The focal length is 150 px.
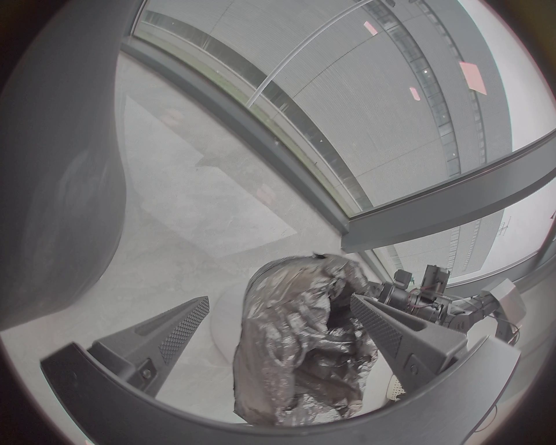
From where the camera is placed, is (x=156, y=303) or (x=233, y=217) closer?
(x=156, y=303)

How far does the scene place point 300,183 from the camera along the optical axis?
532 millimetres

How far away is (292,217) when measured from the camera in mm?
499

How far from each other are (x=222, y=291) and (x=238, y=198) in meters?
0.230

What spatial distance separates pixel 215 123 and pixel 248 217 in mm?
313

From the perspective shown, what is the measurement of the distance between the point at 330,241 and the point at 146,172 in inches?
25.85

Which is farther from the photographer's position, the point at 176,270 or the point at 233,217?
the point at 233,217

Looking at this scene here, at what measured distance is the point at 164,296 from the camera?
21.8 centimetres

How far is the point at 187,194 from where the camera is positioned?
0.970ft

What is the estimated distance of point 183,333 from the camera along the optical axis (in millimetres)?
59

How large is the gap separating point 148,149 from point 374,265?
3.856 ft

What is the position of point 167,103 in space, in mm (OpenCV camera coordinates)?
(-316, -345, 290)

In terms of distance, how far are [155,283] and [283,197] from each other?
1.385 ft

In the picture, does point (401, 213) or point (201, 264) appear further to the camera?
point (401, 213)

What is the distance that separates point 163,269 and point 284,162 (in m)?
0.452

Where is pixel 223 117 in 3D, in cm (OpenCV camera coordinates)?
(-17.2, -33.3, 39.2)

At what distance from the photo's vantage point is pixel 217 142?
0.379 meters

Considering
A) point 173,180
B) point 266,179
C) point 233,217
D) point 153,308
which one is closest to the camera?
point 153,308

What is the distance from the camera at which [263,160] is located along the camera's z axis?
0.480 metres

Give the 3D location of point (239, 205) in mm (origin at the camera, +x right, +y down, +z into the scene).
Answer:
(-101, -46, 378)

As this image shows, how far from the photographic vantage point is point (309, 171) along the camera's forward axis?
1.829 ft

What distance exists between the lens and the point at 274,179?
49.2 centimetres

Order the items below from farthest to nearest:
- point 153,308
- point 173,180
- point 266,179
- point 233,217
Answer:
point 266,179 > point 233,217 > point 173,180 > point 153,308
